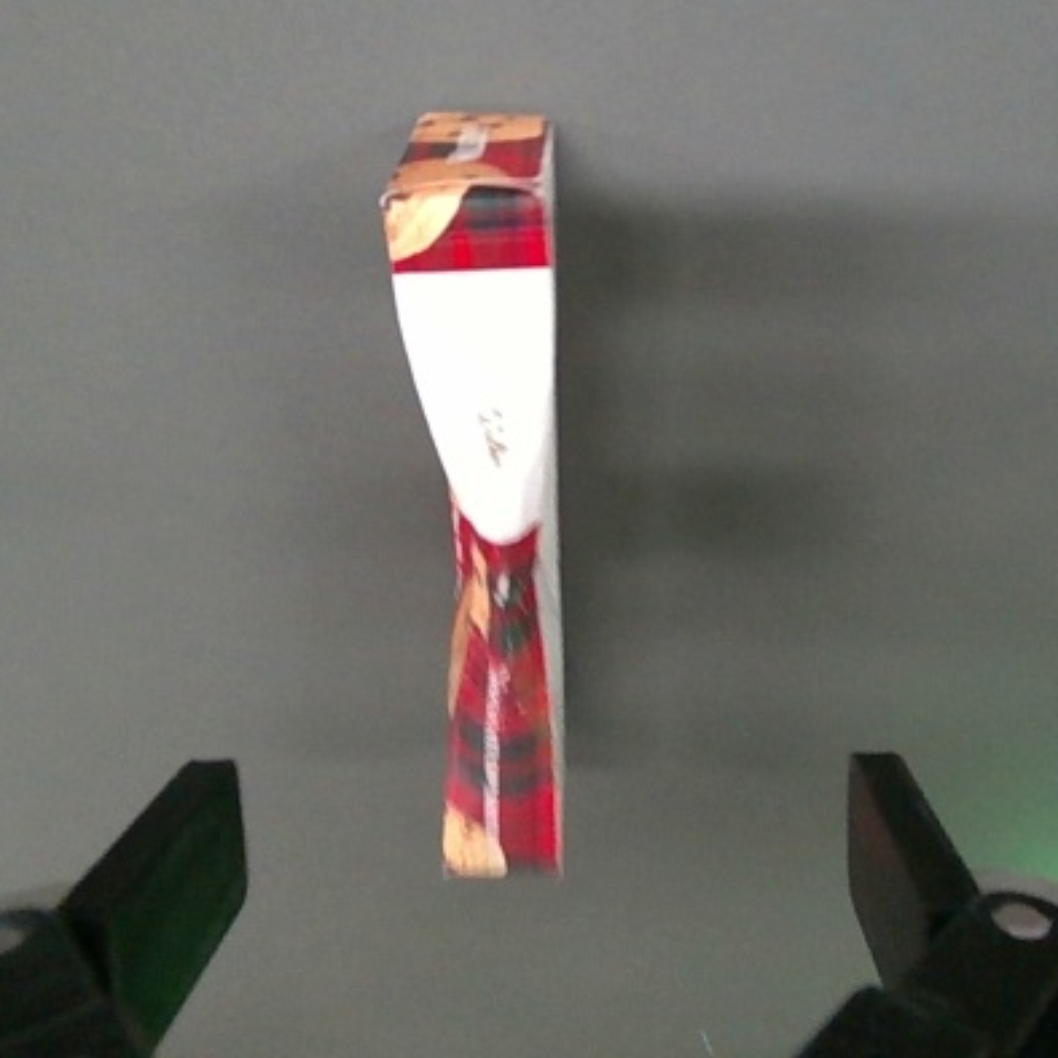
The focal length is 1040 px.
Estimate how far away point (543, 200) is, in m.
0.258
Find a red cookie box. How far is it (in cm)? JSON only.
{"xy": [490, 495], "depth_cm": 28.1}
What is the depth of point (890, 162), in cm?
32.6
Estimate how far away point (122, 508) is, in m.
0.394
